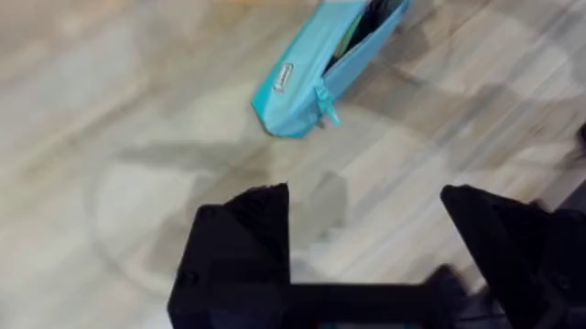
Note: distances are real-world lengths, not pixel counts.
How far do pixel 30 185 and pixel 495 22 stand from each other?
63.9cm

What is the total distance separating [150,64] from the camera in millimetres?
385

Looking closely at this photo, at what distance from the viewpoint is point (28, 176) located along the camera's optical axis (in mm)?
354

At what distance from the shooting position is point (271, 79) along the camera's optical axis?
1.258 feet

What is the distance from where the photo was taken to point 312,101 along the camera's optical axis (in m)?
0.34

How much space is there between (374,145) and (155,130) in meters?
0.28

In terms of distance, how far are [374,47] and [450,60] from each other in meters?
0.17

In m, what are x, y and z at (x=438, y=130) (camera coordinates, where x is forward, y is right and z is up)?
(0.467, 0.207, 0.053)

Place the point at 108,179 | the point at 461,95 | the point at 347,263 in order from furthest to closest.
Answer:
the point at 461,95, the point at 347,263, the point at 108,179

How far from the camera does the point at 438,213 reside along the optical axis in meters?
0.47

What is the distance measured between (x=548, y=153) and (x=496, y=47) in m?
0.18

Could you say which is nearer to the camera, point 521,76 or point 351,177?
point 351,177

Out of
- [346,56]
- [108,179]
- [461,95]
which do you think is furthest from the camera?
[461,95]

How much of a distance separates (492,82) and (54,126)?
571mm

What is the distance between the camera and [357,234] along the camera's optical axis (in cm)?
43.7

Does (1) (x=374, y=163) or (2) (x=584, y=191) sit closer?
(1) (x=374, y=163)

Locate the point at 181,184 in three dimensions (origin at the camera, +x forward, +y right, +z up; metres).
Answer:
(0.389, -0.127, -0.019)

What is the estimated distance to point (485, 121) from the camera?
1.591 ft

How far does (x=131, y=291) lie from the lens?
37.3 centimetres

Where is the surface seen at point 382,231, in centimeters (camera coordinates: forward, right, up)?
(44.6, 12.3, -8.5)

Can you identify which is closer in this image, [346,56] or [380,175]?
[346,56]

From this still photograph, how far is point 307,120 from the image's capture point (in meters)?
0.37

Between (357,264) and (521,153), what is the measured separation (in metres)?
0.30
